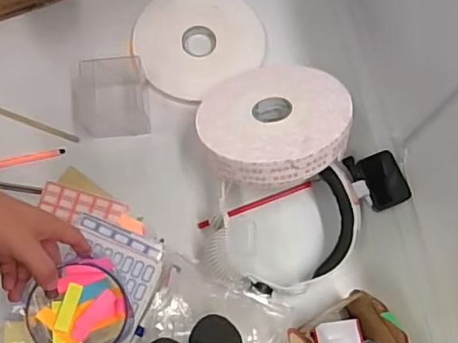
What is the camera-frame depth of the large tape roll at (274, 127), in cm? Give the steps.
Edges: (194, 122), (352, 122)
Actual span across the view ≈ 19.1 cm
Apparent span = 352 − 194 = 158 px
Focal length ≈ 540 px
Distance = focal length × actual span / apparent span = 540 × 19.1 / 158 = 65.3 cm
